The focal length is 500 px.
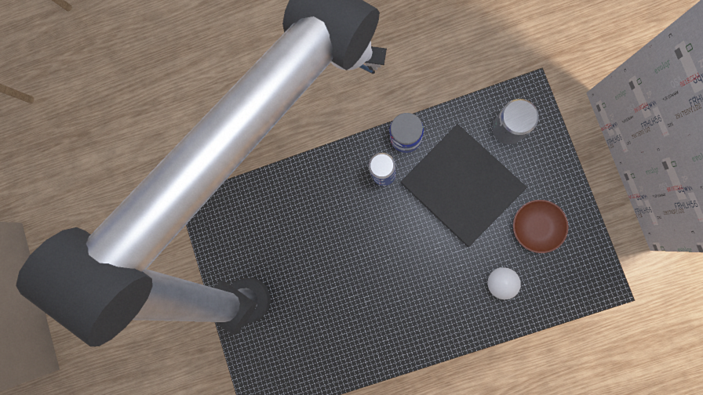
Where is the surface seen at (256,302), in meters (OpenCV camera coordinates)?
(-0.207, 0.229, 1.105)

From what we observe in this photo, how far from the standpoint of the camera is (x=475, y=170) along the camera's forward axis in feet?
3.591

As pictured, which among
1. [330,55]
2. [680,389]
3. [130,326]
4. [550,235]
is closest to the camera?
[330,55]

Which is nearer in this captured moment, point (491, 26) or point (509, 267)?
point (509, 267)

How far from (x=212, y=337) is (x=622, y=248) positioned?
4.645ft

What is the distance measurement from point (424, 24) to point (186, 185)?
150.3 cm

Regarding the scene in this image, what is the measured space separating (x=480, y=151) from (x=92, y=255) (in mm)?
841

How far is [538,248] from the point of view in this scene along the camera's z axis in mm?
1080

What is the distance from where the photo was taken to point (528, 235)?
1096 millimetres

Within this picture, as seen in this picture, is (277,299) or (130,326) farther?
(130,326)

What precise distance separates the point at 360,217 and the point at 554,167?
44.0 cm

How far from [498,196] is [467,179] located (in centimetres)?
7.6

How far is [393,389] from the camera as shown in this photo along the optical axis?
1687 millimetres

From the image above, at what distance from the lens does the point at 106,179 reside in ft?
6.079

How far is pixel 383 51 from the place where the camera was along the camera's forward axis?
0.735 meters

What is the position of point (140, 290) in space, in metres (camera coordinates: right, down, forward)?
(-0.194, 0.086, 0.464)

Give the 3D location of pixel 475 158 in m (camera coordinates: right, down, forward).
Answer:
(0.269, -0.084, 1.097)

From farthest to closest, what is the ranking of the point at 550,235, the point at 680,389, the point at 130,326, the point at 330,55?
the point at 130,326 → the point at 680,389 → the point at 550,235 → the point at 330,55

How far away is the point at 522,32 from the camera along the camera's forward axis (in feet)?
5.743

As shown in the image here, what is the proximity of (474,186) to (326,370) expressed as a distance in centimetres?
52.0

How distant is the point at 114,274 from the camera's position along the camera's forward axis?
438 mm

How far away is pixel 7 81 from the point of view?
1.928 metres

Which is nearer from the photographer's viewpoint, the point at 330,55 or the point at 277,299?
the point at 330,55
